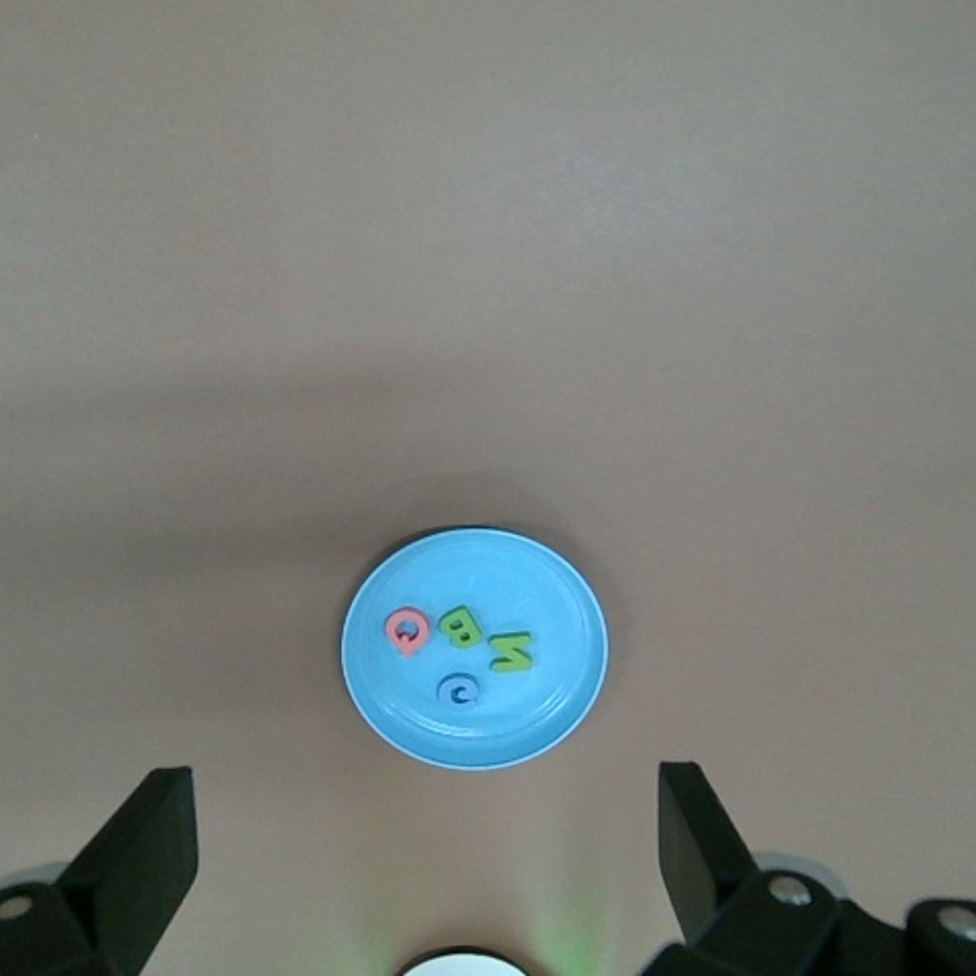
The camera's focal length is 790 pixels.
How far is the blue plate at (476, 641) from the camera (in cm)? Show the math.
Actual size: about 19.7 cm
Edge pixels: (342, 649), (606, 649)
Size in pixels = 606 - 342 = 264 px
Distance from the camera = focal length * actual size / size in pixels = 790 * 19.7 / 264 = 59.0 cm
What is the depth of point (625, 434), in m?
0.565
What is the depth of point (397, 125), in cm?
50.8
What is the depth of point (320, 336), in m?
0.543
